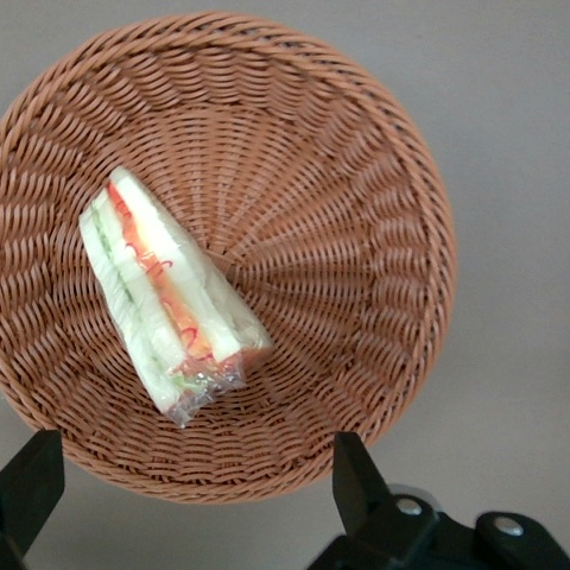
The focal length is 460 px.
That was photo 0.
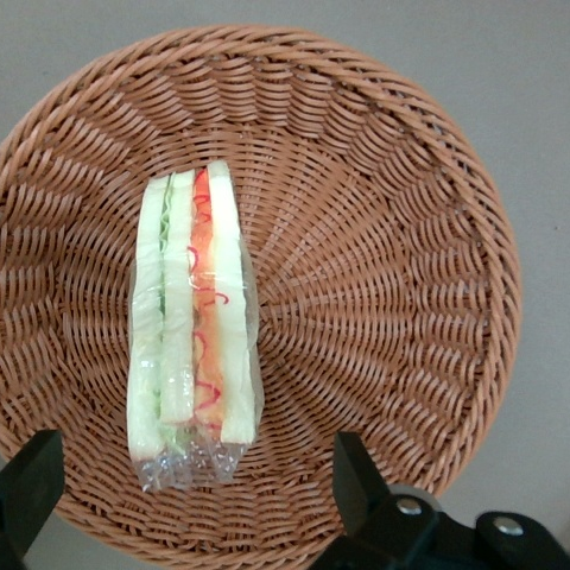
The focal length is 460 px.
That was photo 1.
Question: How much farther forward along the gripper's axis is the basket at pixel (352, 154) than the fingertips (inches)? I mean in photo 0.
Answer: Along the tool axis, the basket at pixel (352, 154) sits beyond the tool tip by 5.5 in.

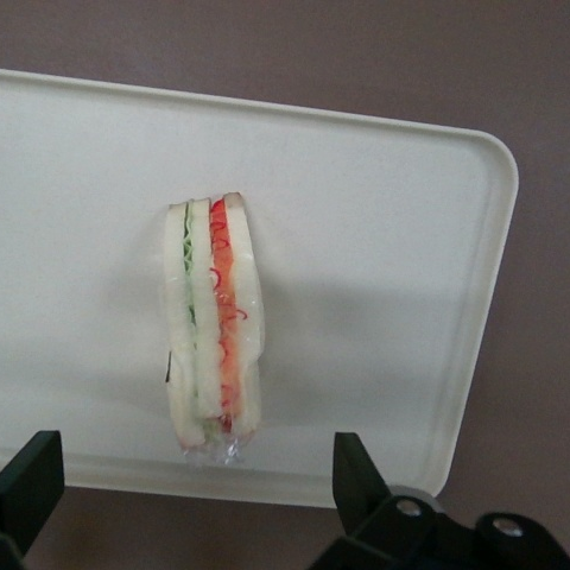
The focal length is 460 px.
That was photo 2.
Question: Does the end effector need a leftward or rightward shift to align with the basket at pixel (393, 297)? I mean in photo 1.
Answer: In the photo, the basket at pixel (393, 297) is found to the right of the gripper.

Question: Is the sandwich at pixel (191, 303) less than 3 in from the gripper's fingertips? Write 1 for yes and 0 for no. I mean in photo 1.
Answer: 1

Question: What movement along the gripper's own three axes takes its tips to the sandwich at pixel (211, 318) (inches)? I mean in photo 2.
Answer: The arm brings its fingertips to the sandwich at pixel (211, 318) by translating the gripper 0.0 in to the right, 1.0 in up and 3.1 in forward.

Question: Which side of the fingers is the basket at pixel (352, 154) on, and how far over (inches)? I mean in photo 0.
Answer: The horizontal offset in the image from the tool tip to the basket at pixel (352, 154) is 3.3 in to the right.

